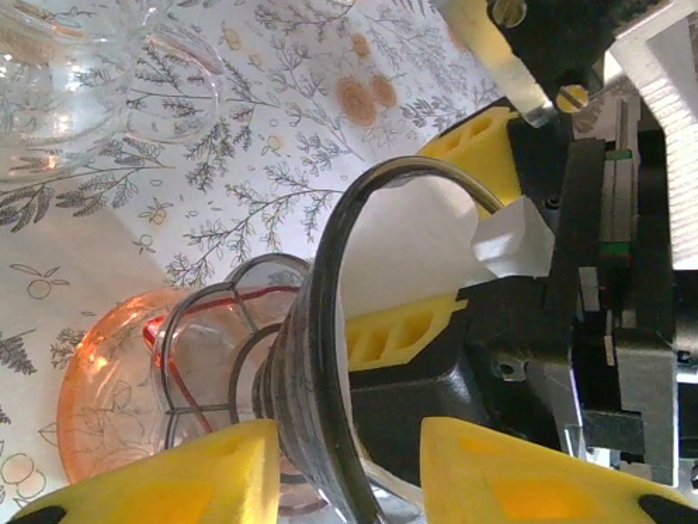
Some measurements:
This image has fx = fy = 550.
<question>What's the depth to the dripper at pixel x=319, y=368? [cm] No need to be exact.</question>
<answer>Approximately 10 cm.</answer>
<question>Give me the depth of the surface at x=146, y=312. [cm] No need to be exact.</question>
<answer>Approximately 24 cm.</answer>
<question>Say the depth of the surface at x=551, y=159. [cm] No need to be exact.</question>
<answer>Roughly 17 cm from the viewpoint.</answer>
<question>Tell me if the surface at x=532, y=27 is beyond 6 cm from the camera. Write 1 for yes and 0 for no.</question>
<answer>1</answer>
